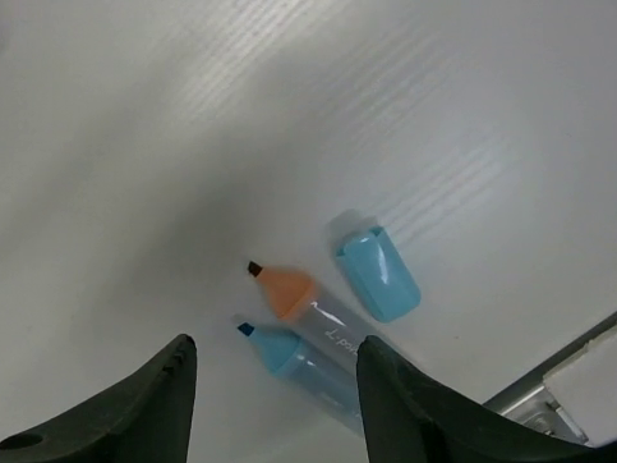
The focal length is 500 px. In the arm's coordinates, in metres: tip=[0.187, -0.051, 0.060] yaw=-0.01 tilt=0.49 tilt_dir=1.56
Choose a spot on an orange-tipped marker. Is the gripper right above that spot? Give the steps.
Orange-tipped marker: at (288, 292)
Going straight down, the gripper lands at: (277, 258)
Error right in the image ≈ 0.004 m
Error up in the image ≈ -0.013 m
Image right, in the arm's axes = (cos(yaw), sin(yaw)) = (cos(-0.01), sin(-0.01)) = (1.000, -0.010)
Image up, in the arm's axes = (-sin(yaw), cos(yaw)) = (0.010, 1.000)
Move = error right * image right + error up * image up = 0.004 * (1.000, -0.010) + (-0.013) * (0.010, 1.000) = (0.004, -0.013) m
New position = tip + move = (0.187, -0.051) + (0.004, -0.013) = (0.191, -0.064) m
Length of the move = sqrt(0.004^2 + (-0.013)^2) = 0.014 m
Lined up (within 0.02 m)? 0.014 < 0.02, so yes
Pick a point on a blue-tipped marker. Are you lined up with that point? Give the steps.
Blue-tipped marker: at (284, 347)
Going straight down, the gripper lands at: (277, 258)
Error right in the image ≈ 0.002 m
Error up in the image ≈ -0.040 m
Image right, in the arm's axes = (cos(yaw), sin(yaw)) = (cos(-0.01), sin(-0.01)) = (1.000, -0.010)
Image up, in the arm's axes = (-sin(yaw), cos(yaw)) = (0.010, 1.000)
Move = error right * image right + error up * image up = 0.002 * (1.000, -0.010) + (-0.040) * (0.010, 1.000) = (0.002, -0.040) m
New position = tip + move = (0.187, -0.051) + (0.002, -0.040) = (0.189, -0.091) m
Length of the move = sqrt(0.002^2 + (-0.040)^2) = 0.040 m
Lined up (within 0.02 m)? 0.040 >= 0.02, so no
